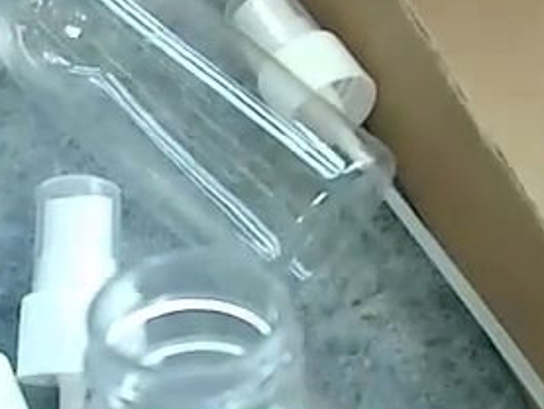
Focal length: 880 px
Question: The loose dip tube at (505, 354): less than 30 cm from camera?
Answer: yes

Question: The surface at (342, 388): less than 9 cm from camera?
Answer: no

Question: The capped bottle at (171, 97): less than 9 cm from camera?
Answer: no

